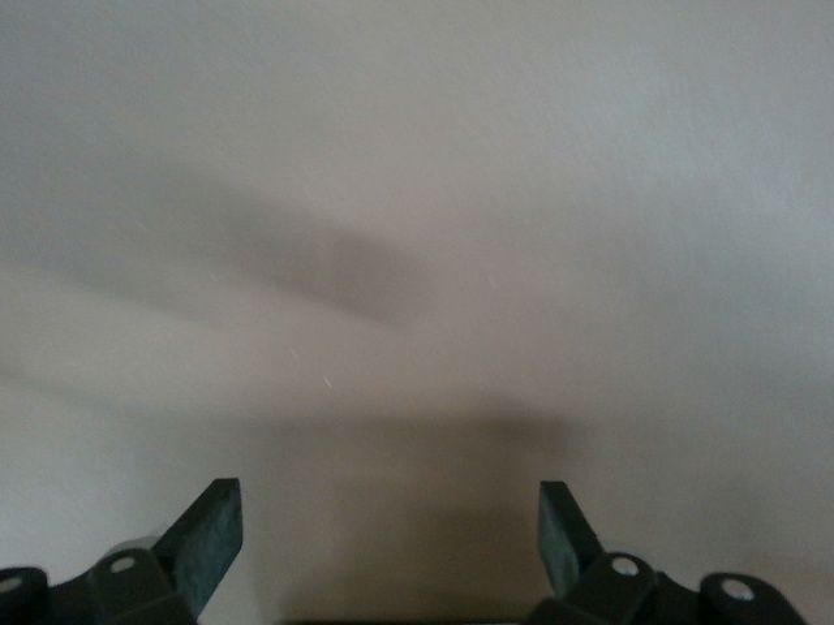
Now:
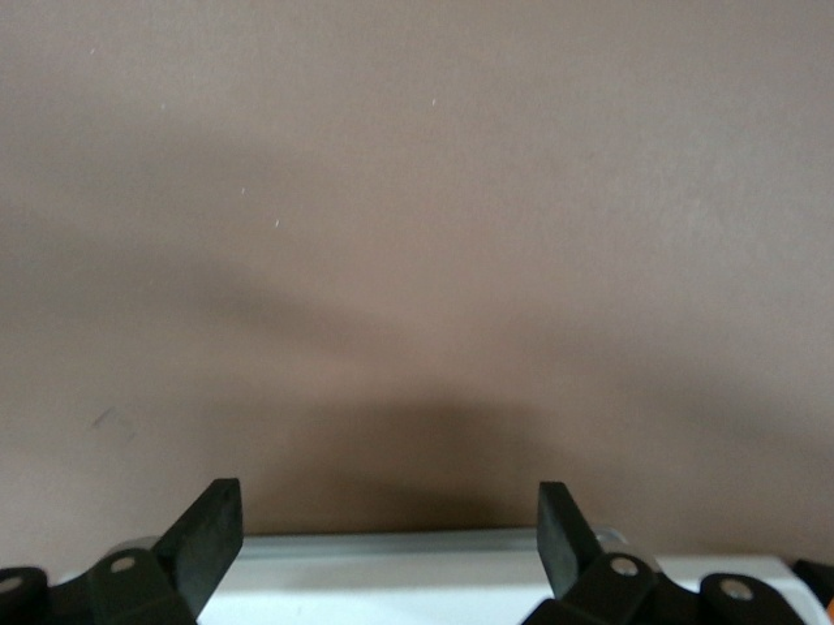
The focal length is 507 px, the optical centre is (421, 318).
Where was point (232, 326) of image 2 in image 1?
[281, 464]
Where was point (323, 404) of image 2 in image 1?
[366, 527]
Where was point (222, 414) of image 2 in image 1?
[270, 532]
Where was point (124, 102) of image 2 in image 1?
[172, 271]
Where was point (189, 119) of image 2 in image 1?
[239, 288]
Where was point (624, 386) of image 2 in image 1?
[652, 518]
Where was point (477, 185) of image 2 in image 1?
[528, 354]
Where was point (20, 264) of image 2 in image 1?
[72, 409]
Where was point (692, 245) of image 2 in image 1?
[734, 408]
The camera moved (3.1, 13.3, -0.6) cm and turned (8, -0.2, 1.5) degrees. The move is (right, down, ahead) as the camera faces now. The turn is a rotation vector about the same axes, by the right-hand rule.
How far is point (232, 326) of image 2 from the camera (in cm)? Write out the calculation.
Match in image 1: (281, 464)
Lens distortion: small
Without the rotation = (281, 464) rotated by (-8, 0.2, -1.5) degrees = (281, 548)
Disparity in y = 548 - 326 = 222 px
Pixels from centre = 548 - 318 = 230 px
Depth = (focal length * move down - pixels from centre * move ahead) / disparity = (507 * 13.3 - 230 * (-0.6)) / 222 = (6743.1 - (-138)) / 222 = 6881.1 / 222 = 31.0 cm
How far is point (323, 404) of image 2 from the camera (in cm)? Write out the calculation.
Match in image 1: (366, 527)
Lens distortion: small
Without the rotation = (366, 527) rotated by (-8, 0.2, -1.5) degrees = (371, 617)
Disparity in y = 617 - 404 = 213 px
Pixels from centre = 617 - 318 = 299 px
Depth = (focal length * move down - pixels from centre * move ahead) / disparity = (507 * 13.3 - 299 * (-0.6)) / 213 = (6743.1 - (-179.4)) / 213 = 6922.5 / 213 = 32.5 cm
